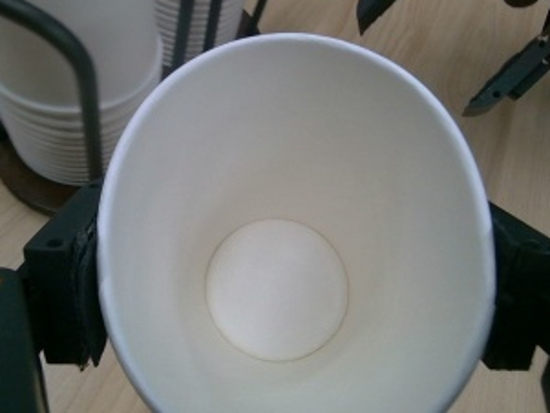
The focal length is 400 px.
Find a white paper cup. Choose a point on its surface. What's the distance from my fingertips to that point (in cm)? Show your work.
Where the fingertips would meet: at (263, 200), depth ≈ 11.2 cm
White paper cup: at (296, 267), depth ≈ 12.9 cm
Forward = object depth − fingertip depth = 12.9 − 11.2 = 1.7 cm
Right of the fingertips ≈ 1.2 cm
Down from the fingertips ≈ 2.2 cm
Total distance = √(forward² + right² + down²) = √(1.7² + 1.2² + 2.2²) = 3.0 cm
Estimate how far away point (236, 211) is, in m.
0.124
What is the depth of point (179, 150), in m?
0.086
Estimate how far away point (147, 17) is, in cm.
15.1
